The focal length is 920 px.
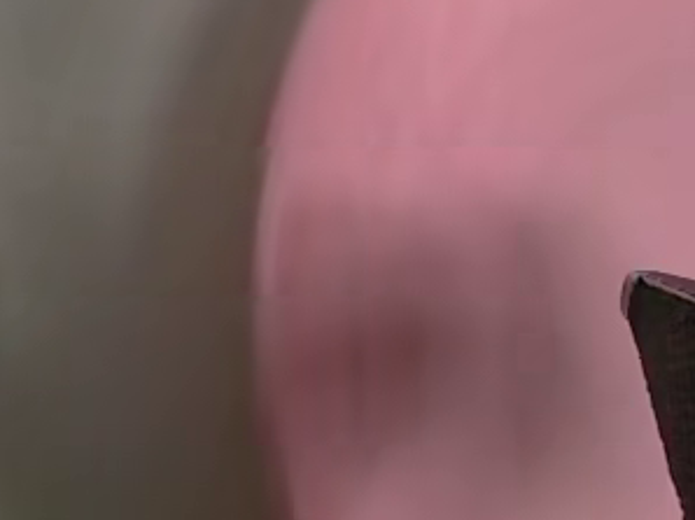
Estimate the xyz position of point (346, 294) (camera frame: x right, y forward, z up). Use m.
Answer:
(0.000, 0.113, -0.004)

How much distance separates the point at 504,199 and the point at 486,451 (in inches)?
1.32

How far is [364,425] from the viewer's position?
107mm

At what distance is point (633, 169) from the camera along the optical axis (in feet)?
0.439

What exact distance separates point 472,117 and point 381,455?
47 mm

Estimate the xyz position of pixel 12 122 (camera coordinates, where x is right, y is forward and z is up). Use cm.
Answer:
(-4.2, 11.0, 1.7)

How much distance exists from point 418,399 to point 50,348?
0.043 metres

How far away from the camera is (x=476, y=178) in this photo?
123mm

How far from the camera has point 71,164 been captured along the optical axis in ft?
0.363

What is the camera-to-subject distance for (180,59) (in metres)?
0.119

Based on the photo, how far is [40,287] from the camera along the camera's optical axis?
0.105 m

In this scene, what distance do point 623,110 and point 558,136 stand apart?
1.3 cm

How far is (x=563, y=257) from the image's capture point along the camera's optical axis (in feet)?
0.405

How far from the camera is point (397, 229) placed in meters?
0.117

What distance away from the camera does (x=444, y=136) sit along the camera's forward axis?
4.86 inches

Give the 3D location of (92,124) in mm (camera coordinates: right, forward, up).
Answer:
(-32, 113, 17)
